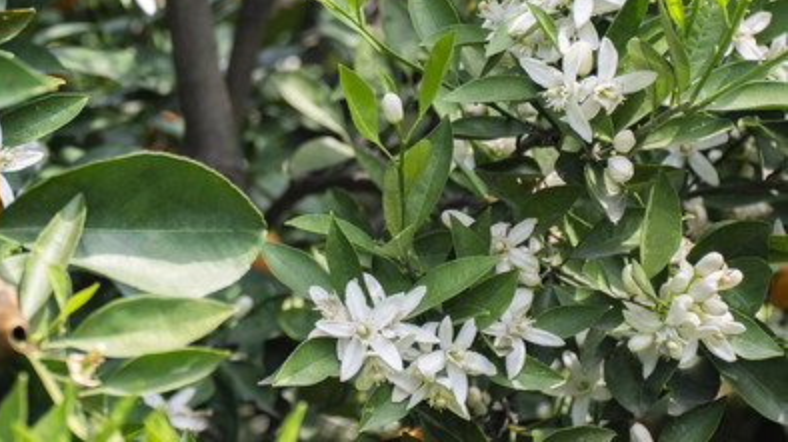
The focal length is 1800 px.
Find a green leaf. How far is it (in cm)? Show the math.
Pixel: (149, 223)
Opposite edges: (1, 213), (263, 239)
Size in pixels = sqrt((263 - 1)^2 + (239 - 213)^2) = 263 px
True size ≈ 9.0 cm
Depth = focal length * true size / size in pixels = 1800 * 9.0 / 263 = 61.6 cm
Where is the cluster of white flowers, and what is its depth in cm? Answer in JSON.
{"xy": [575, 29], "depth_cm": 73.4}
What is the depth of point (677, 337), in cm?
72.3
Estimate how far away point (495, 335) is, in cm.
73.2
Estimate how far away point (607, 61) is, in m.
0.715
